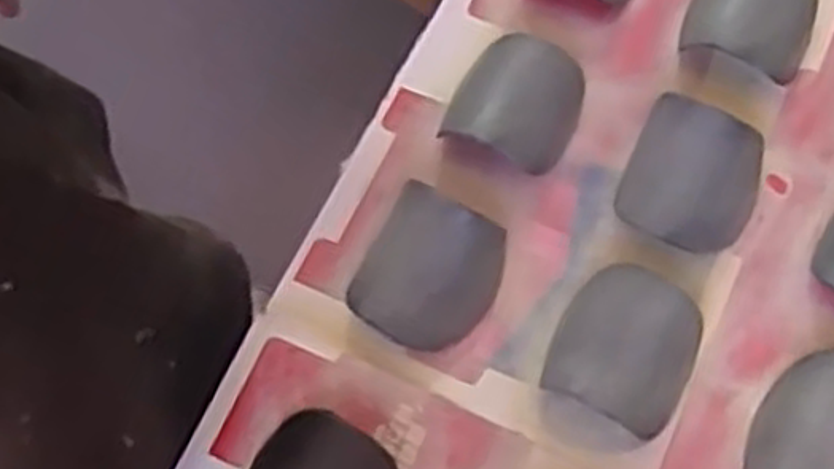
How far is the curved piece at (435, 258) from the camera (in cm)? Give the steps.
Endpoints: (469, 207), (395, 343)
True size ~ 10.0 cm
Size in the image = sqrt((469 - 395)**2 + (343 - 207)**2) = 155 px
Focal length ~ 1090 px
Depth = focal length * true size / size in the image = 1090 * 10.0 / 155 = 70.3 cm
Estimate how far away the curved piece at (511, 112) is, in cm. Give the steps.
Endpoints: (548, 41), (492, 160)
True size ~ 9.0 cm
Size in the image = sqrt((548 - 492)**2 + (160 - 41)**2) = 132 px
Depth = focal length * true size / size in the image = 1090 * 9.0 / 132 = 74.3 cm
